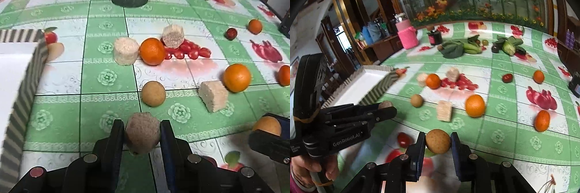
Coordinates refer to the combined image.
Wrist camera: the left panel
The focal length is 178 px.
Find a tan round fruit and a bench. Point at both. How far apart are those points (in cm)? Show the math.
Tan round fruit: at (153, 93), depth: about 16.3 cm
Bench: at (73, 16), depth: about 25.6 cm
Offset across the image: about 16.7 cm
Depth offset = 25.6 - 16.3 = 9.3 cm
Total distance = sqrt(offset across the image^2 + depth offset^2) = sqrt(16.7^2 + 9.3^2) = 19.1 cm
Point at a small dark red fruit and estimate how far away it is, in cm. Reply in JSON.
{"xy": [230, 33], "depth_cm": 26.1}
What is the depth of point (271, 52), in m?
0.28
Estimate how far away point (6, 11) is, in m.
0.26
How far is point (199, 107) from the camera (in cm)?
18.0
